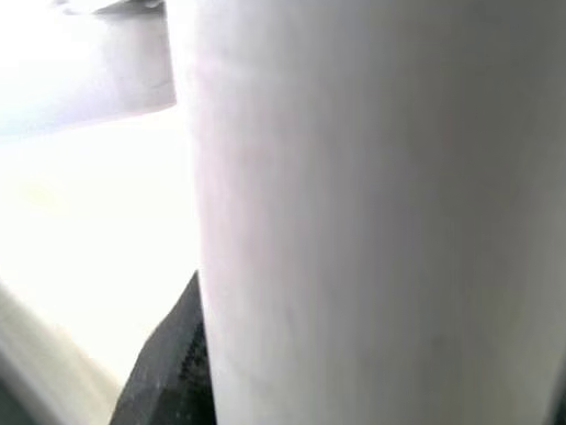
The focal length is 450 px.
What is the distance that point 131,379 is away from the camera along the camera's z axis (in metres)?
0.07

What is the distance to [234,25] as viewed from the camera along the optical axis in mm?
48

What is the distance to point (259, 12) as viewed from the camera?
46 millimetres

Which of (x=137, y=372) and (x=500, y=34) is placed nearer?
(x=500, y=34)

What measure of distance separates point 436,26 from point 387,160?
1.4 cm

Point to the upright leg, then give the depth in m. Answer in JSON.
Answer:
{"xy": [387, 212], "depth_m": 0.049}

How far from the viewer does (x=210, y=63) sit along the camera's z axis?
5.1 centimetres

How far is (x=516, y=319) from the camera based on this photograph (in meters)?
0.05

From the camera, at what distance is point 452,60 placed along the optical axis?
0.137ft

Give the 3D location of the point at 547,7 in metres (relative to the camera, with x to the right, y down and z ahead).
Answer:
(0.025, -0.019, 0.040)

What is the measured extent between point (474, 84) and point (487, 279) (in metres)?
0.02

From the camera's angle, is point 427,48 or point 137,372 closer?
point 427,48

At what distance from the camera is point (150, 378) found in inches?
2.49

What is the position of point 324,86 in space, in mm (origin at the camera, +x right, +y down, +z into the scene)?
(4, -13, 45)

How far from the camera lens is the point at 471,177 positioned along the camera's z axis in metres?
0.05

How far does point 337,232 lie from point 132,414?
1.45 inches
